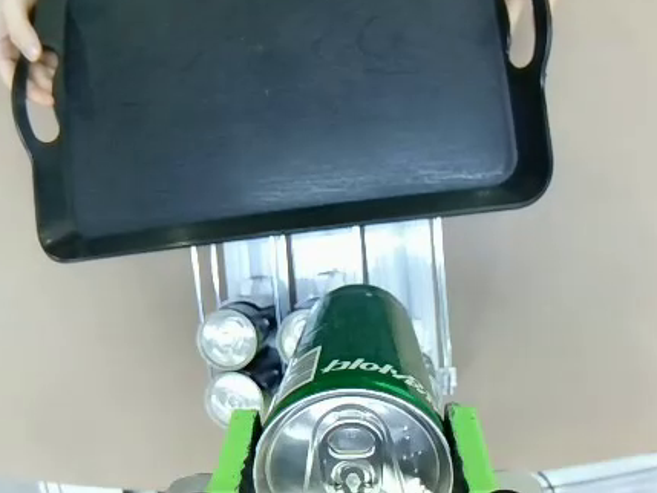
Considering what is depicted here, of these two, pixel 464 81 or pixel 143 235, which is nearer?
pixel 464 81

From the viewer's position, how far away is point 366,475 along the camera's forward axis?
129 mm

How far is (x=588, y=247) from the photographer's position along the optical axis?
0.538m

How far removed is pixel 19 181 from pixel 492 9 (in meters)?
0.568

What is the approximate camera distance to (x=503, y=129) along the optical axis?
378mm

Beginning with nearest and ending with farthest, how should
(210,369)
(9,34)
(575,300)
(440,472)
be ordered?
1. (440,472)
2. (9,34)
3. (575,300)
4. (210,369)

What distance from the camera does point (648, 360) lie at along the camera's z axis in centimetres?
53.1

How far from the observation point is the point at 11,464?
0.634 meters

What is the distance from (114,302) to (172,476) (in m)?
0.215

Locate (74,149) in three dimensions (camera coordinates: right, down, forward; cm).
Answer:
(-20.9, -8.0, 42.2)

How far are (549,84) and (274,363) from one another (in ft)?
1.295

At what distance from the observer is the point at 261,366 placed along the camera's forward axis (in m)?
0.476

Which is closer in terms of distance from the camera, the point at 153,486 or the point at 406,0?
the point at 406,0

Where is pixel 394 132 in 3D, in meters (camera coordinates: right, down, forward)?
(0.046, -0.081, 0.388)

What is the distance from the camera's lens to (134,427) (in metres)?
0.605

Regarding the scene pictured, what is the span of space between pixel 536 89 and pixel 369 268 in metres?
0.263

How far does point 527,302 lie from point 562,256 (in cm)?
6.1

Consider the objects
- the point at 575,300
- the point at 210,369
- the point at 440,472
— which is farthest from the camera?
the point at 210,369

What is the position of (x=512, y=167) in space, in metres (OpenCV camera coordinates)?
(0.130, -0.057, 0.378)

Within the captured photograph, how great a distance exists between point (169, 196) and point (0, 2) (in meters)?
0.230

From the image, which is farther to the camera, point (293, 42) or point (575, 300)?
point (575, 300)

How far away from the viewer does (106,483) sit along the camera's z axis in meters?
0.613

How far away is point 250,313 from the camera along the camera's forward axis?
476 mm
